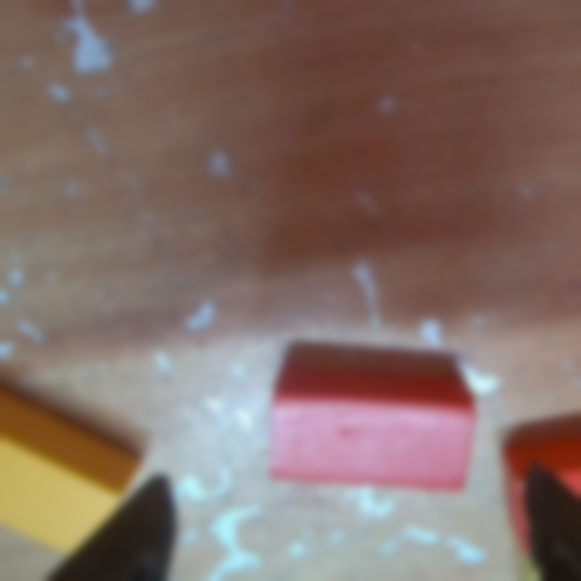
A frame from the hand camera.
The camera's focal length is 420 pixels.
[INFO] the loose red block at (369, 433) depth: 5 inches
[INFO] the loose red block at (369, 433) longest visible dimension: 2 inches
